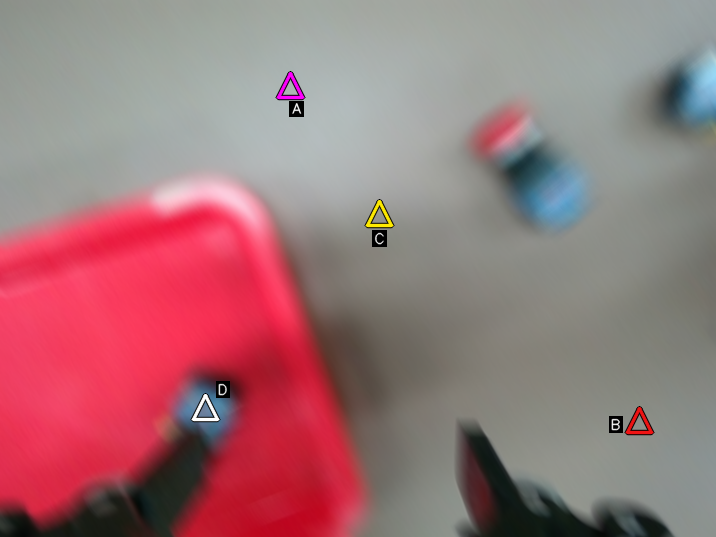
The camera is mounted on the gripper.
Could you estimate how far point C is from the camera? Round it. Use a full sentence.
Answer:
The camera's distance to point C comes out to 29 cm.
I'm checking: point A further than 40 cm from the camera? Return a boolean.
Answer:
False
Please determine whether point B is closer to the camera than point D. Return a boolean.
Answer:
False
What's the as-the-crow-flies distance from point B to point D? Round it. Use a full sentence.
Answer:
The segment joining point B and point D has a length of 34 cm.
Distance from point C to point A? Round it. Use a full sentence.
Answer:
Between point A and point C, the distance is 10 cm.
